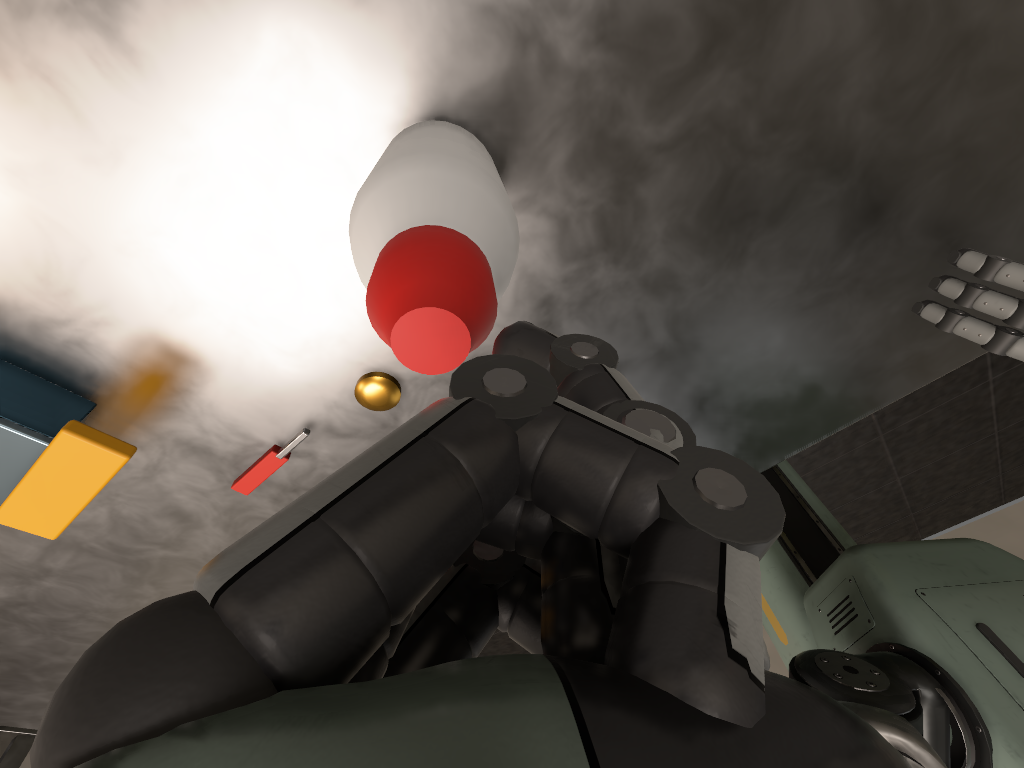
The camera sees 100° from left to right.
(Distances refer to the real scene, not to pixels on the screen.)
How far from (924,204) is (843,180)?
0.300 feet

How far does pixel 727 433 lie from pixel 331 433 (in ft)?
1.526

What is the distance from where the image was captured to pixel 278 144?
0.297 m

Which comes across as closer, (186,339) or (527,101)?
(527,101)

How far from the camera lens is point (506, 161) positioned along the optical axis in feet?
1.049

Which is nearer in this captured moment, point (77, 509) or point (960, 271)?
point (77, 509)

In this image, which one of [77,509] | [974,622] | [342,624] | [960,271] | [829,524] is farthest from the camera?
[829,524]

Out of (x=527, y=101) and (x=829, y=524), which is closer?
(x=527, y=101)

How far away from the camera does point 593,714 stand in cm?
3.2

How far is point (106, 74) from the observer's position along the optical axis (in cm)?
26.4

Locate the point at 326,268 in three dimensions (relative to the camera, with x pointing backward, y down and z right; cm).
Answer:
(-35.2, -9.4, -15.2)

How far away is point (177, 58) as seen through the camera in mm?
264

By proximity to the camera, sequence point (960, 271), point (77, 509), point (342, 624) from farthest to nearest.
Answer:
point (960, 271)
point (77, 509)
point (342, 624)

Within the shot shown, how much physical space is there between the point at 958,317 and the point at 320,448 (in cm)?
60.1

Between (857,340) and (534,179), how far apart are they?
398mm

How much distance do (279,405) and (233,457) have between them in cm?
9.5

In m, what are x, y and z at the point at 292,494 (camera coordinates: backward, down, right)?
(-0.507, 0.130, -0.259)

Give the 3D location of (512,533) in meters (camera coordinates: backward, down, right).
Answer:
(-0.081, 0.028, 0.000)

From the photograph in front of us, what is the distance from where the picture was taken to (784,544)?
79.5 cm

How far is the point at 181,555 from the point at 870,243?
2.770ft

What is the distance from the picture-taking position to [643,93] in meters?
0.304

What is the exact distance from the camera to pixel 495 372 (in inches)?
2.77

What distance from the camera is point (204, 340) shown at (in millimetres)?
377
